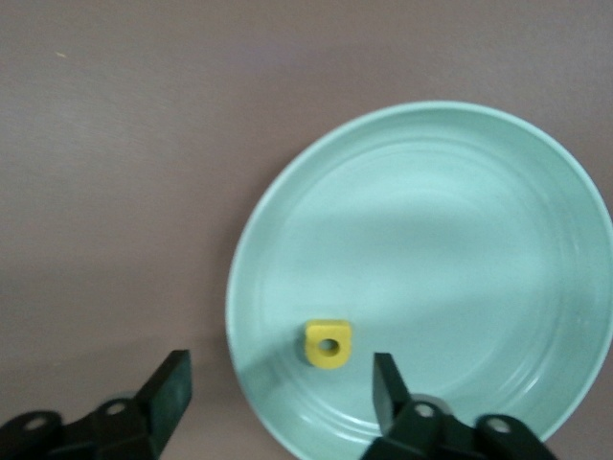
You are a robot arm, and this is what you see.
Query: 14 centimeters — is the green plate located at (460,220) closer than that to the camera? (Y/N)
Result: N
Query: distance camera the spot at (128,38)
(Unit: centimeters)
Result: 17.4 centimeters
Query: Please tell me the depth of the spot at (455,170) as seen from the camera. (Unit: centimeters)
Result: 18.9 centimeters
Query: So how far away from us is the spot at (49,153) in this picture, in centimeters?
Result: 17.7 centimeters
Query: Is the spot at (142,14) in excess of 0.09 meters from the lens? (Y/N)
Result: Y
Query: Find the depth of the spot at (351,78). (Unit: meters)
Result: 0.186 meters
